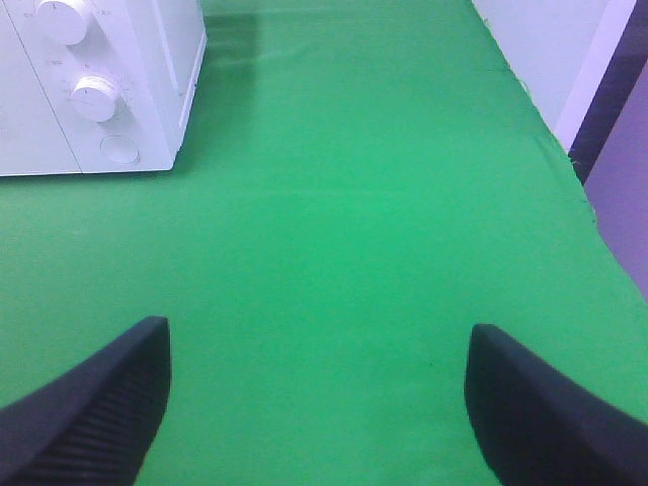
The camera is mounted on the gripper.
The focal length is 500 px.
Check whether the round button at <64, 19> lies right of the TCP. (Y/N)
N
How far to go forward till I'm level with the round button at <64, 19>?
12.8 in
